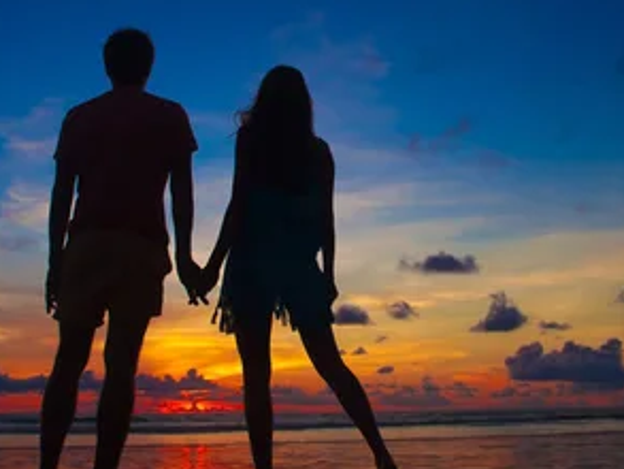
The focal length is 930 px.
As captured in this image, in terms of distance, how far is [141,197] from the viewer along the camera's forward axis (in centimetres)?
506

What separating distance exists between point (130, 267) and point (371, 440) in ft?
5.31

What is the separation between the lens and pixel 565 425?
22.1 m

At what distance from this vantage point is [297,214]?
5.28 metres

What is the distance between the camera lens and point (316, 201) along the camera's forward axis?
5345 millimetres

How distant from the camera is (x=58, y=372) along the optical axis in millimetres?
5125

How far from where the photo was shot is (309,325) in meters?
5.24

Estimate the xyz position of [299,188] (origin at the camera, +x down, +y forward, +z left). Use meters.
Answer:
(-0.26, 5.29, 0.07)

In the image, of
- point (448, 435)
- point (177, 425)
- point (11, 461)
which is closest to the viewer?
point (11, 461)

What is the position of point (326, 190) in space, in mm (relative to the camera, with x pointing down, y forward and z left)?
(-256, 5392, -87)

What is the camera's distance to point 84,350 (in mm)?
5125

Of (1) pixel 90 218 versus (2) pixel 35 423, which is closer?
(1) pixel 90 218

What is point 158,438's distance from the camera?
16.3 m

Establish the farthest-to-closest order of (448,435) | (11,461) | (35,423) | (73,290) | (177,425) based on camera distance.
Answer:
(35,423), (177,425), (448,435), (11,461), (73,290)

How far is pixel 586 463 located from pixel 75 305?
16.8 feet

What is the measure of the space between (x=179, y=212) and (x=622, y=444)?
7941 millimetres

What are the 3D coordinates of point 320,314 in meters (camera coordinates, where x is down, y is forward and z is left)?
(0.45, 5.25, -0.05)

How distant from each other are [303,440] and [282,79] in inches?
403

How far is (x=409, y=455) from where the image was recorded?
32.3 ft

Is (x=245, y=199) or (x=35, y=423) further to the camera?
(x=35, y=423)

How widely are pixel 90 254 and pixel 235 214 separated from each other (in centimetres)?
83

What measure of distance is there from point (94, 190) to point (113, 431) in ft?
4.20
